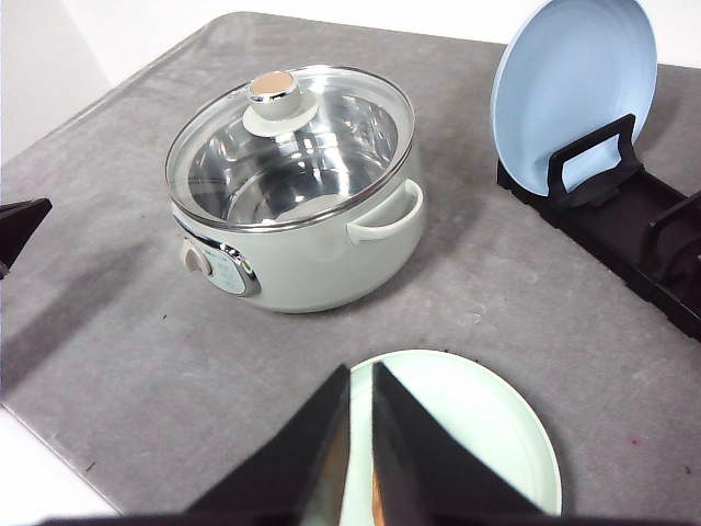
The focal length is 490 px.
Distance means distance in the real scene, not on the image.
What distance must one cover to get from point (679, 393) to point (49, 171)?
0.839 meters

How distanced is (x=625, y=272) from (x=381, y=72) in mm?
491

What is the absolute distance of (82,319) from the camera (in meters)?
0.545

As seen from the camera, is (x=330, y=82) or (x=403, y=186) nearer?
(x=403, y=186)

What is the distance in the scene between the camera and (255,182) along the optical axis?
53.4 centimetres

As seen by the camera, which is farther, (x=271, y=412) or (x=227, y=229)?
(x=271, y=412)

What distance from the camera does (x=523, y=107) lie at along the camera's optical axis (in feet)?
1.605

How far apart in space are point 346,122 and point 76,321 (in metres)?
0.365

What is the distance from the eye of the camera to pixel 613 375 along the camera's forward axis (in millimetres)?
410

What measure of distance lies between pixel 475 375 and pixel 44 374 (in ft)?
1.402

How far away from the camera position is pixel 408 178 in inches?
16.81

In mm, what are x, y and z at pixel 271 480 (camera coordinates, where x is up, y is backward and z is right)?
(-33, -74, -13)

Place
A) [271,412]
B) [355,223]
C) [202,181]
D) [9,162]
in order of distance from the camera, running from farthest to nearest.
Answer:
[9,162]
[202,181]
[271,412]
[355,223]

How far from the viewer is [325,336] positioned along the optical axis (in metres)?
0.479

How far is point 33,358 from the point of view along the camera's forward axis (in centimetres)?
52.1

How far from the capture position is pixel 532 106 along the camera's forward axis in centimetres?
49.6

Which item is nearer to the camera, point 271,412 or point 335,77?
point 271,412

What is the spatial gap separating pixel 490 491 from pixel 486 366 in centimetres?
37.7

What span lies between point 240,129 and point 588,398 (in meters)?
0.408

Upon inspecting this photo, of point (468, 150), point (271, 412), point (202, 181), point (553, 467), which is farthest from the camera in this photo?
point (468, 150)

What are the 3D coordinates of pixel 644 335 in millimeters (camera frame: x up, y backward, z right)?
(-64, -428, 244)

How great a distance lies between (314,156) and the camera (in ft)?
1.791

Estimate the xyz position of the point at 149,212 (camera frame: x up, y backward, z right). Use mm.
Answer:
(65, -646, -274)
